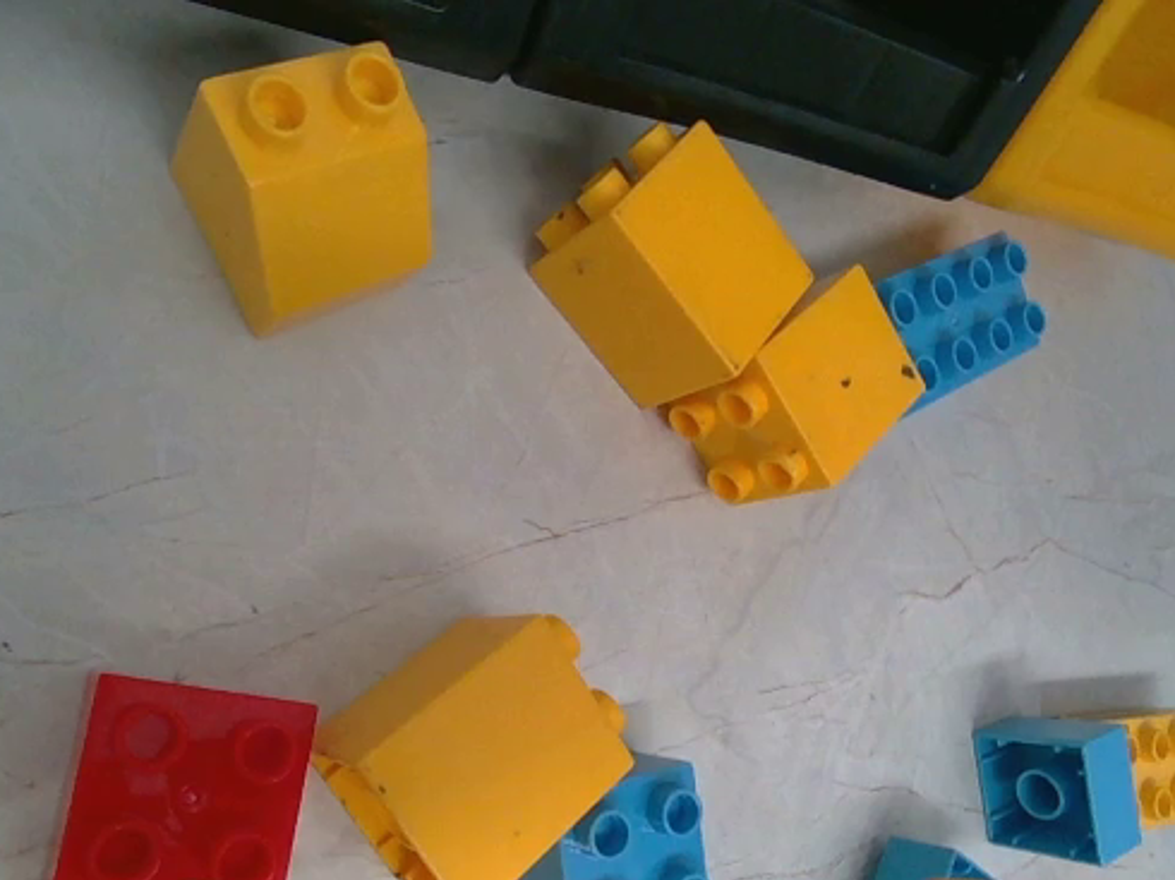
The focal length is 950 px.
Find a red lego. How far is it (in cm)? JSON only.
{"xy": [188, 785], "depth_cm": 13.4}
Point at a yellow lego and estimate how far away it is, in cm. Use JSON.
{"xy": [300, 166], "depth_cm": 13.9}
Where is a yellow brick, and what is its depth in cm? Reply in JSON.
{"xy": [480, 749], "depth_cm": 14.6}
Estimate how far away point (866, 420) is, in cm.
19.4
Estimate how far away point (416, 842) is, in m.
0.14
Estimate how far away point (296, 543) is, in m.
0.16
